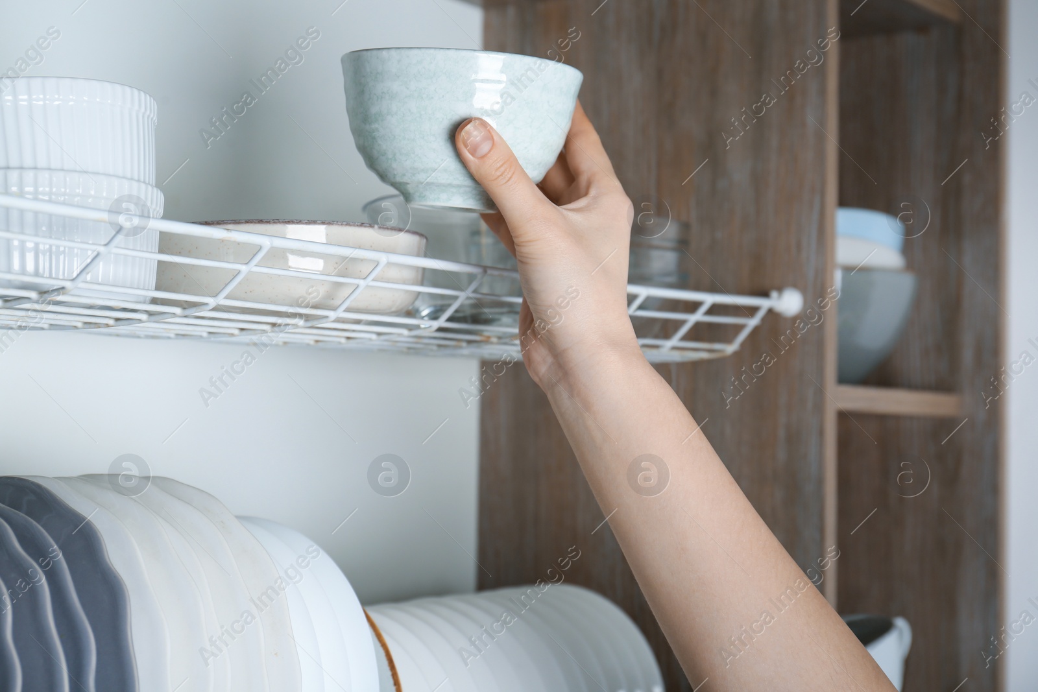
<question>What is the depth value of the beige speckled bowl located at (297, 262) in cm? Round it.</question>
<answer>82</answer>
<question>Measure longest side of the beige speckled bowl located at (297, 262). Report lengths in cm. Round it.</question>
<answer>16</answer>
<question>What is the longest dimension of the light blue ceramic bowl located at (440, 102) in cm? Round it.</question>
<answer>13</answer>
